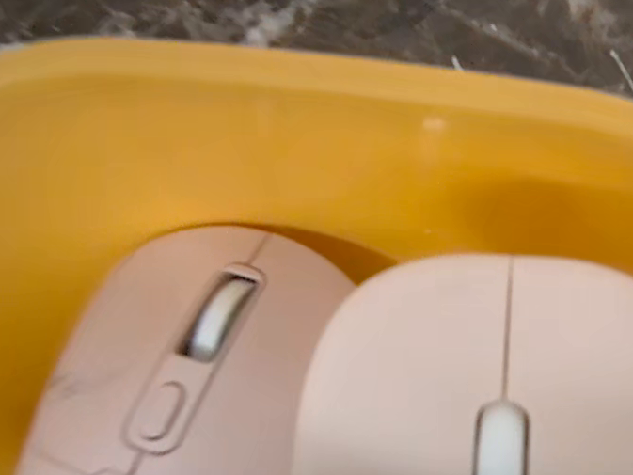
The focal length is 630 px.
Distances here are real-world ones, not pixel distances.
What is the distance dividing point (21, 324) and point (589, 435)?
109mm

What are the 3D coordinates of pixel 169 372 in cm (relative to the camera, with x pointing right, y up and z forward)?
(-2.6, -2.4, 12.9)

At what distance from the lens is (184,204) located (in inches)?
5.39

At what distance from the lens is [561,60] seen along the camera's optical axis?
0.536 ft

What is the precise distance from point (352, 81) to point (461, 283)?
35mm

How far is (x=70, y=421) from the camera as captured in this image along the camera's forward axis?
0.132 m

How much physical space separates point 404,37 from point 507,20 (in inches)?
1.08

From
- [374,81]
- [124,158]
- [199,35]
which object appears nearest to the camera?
[374,81]

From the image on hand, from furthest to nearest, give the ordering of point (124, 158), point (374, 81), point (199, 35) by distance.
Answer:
point (199, 35)
point (124, 158)
point (374, 81)

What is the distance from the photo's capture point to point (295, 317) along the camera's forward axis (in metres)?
0.129

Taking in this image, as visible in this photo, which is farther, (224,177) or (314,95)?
(224,177)

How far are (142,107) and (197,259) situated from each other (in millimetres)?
31

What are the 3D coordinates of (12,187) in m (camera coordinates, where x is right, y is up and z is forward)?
(-0.048, 0.006, 0.126)

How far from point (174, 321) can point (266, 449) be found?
3.0 centimetres

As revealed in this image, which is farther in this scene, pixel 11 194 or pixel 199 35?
pixel 199 35

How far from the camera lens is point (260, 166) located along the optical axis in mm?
123

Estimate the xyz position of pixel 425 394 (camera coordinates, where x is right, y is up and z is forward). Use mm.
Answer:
(14, -18, 77)

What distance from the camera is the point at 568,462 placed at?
0.069 metres

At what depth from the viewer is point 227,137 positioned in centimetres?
11.8

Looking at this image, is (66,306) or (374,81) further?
(66,306)

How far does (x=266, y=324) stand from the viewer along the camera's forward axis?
0.421 feet

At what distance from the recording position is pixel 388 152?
0.359 feet

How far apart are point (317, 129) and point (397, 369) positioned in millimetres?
45
